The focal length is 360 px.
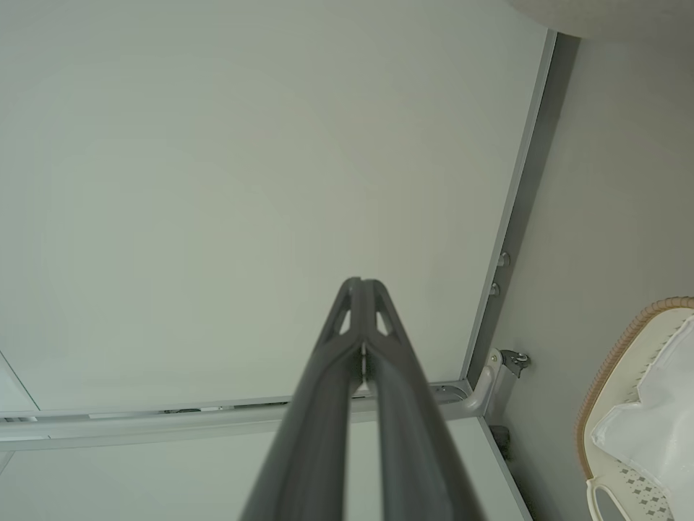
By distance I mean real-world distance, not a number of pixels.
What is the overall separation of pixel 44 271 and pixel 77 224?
5.88 inches

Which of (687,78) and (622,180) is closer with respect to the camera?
(687,78)

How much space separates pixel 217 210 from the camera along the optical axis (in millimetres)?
729

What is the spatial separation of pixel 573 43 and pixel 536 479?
3.151ft

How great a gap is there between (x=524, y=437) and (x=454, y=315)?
36.2 cm

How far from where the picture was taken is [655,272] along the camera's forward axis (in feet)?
1.716

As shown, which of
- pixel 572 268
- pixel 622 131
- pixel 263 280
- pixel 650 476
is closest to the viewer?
pixel 650 476

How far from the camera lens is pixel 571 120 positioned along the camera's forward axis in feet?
2.329

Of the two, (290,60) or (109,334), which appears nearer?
(290,60)

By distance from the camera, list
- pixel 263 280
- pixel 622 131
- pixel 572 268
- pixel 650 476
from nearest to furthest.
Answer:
1. pixel 650 476
2. pixel 622 131
3. pixel 572 268
4. pixel 263 280

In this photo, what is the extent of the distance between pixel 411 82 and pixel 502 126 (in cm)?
20.4

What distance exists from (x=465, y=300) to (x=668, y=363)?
53.6cm

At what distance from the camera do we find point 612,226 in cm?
60.7

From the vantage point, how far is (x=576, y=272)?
69.3 cm

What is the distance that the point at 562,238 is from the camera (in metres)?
0.738

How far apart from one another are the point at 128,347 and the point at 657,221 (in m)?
1.107

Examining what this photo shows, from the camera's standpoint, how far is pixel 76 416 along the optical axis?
94.0 centimetres

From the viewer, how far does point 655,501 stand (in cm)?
40.4

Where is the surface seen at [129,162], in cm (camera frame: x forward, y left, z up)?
(66.2, 39.6, 17.9)

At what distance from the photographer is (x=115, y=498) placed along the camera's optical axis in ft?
2.503

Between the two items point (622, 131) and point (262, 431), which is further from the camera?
point (262, 431)

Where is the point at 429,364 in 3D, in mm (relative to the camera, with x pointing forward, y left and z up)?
(1045, -252, -312)

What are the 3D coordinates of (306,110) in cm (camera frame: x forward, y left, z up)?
(67.3, 7.2, 27.5)
